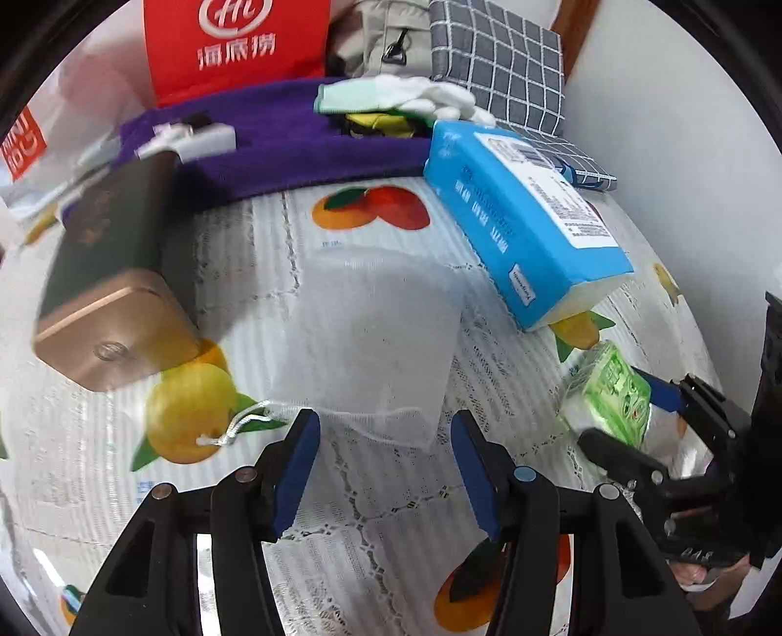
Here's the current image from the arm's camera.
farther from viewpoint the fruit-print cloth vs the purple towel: the purple towel
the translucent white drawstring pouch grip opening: 8.7 cm
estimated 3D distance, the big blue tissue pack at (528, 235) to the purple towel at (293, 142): 16.1 cm
